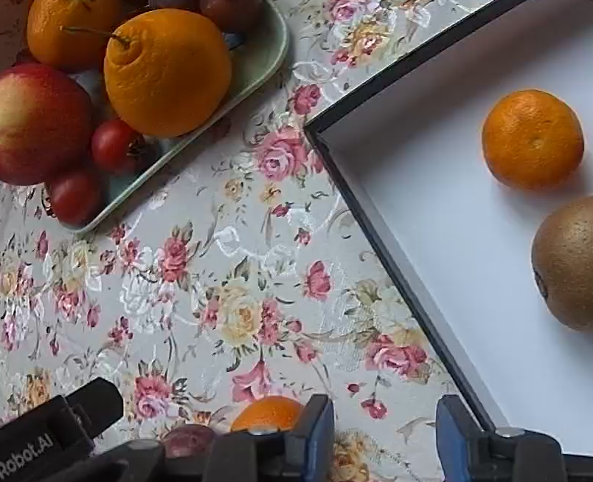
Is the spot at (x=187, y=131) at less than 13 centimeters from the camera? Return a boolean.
False
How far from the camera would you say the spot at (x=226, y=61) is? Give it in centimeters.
27.9 centimeters
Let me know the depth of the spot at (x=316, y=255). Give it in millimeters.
269 millimeters
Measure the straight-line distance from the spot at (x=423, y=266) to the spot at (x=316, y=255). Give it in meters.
0.054 meters
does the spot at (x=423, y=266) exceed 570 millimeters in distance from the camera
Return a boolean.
False
